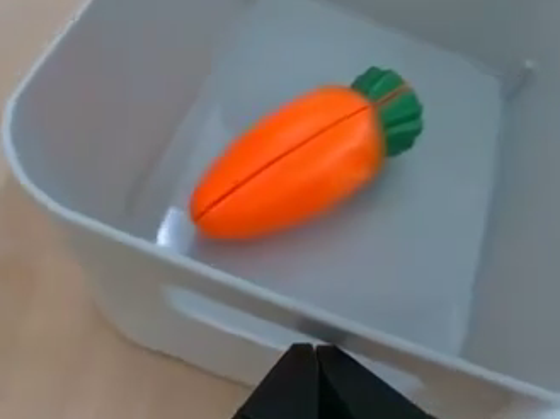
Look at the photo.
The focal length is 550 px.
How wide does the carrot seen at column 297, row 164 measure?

3.6 cm, roughly.

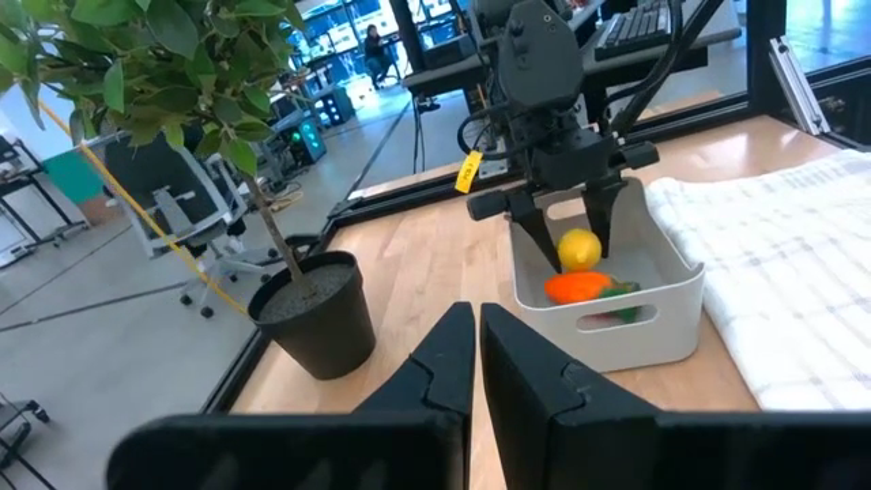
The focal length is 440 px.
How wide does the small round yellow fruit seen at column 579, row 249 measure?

3.9 cm, roughly.

